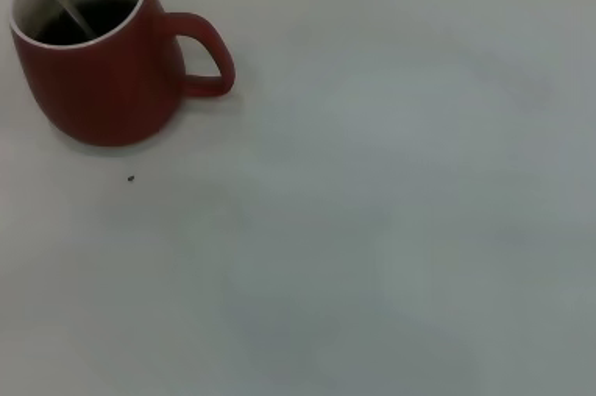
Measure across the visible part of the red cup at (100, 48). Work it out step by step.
Physical size ~ 9.3 cm
Edge pixels: (31, 88), (165, 12)
Apparent size = sqrt((165 - 31)**2 + (88 - 12)**2) = 154 px
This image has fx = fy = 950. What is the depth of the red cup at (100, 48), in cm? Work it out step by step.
Distance = focal length * physical size / apparent size = 950 * 9.3 / 154 = 57.4 cm
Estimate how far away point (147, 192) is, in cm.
58.8
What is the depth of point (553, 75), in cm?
62.4
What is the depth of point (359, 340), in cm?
53.1
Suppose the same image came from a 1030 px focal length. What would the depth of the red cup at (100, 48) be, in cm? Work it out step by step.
Distance = focal length * physical size / apparent size = 1030 * 9.3 / 154 = 62.2 cm
